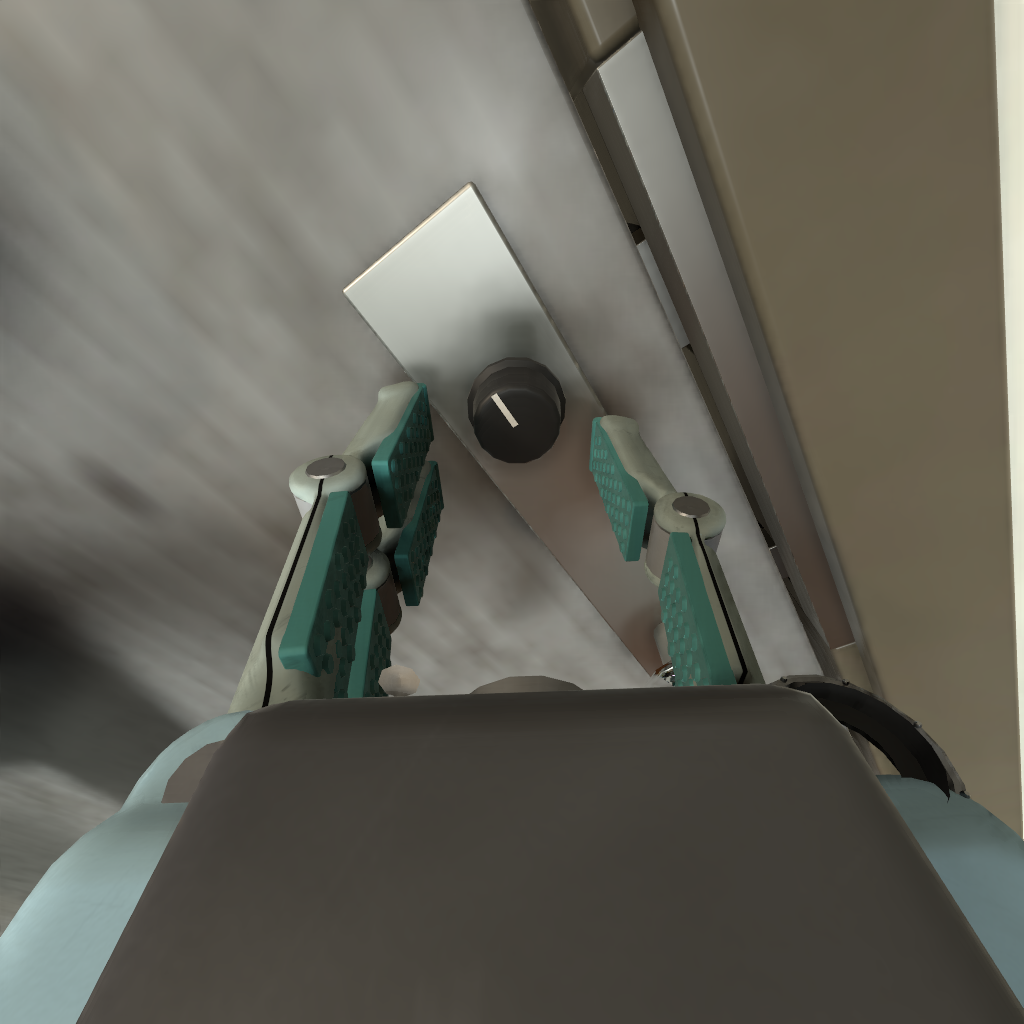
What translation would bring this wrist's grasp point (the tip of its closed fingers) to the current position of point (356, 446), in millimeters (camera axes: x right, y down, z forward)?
(-35, -3, -31)

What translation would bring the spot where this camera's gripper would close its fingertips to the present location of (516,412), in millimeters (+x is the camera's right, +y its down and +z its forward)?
(1, -20, 9)

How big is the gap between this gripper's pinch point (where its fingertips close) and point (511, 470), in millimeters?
42

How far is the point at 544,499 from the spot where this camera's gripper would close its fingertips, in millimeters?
51

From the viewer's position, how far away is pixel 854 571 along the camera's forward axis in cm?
16.8

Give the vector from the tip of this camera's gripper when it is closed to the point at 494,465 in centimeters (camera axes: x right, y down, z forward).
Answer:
(-0.7, -0.7, 4.0)

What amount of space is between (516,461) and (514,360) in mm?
32

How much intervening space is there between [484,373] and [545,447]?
3.1 centimetres

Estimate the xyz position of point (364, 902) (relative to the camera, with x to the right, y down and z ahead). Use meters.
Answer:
(-0.005, 0.014, 0.016)

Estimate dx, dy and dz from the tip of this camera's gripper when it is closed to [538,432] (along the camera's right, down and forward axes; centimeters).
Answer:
(0.8, -1.4, 1.3)

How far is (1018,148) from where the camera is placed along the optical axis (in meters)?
0.112

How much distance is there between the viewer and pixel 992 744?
0.239 metres

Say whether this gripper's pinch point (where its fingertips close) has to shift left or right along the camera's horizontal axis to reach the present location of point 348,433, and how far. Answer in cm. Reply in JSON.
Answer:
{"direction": "left", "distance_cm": 6.1}

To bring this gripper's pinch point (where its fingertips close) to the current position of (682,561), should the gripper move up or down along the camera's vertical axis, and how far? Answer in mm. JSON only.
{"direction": "down", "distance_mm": 20}

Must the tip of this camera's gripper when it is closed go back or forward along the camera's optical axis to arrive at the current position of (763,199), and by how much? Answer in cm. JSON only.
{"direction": "back", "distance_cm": 3.0}

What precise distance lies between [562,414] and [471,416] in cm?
3.1

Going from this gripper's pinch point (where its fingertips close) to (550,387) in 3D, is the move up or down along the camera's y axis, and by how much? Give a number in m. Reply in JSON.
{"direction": "up", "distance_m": 0.029}

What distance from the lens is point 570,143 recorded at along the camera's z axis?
0.120 m

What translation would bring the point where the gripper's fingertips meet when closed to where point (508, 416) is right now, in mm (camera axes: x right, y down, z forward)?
(-2, -19, 9)

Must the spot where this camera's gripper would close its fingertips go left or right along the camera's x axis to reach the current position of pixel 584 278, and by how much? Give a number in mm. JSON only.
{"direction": "right", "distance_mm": 21}
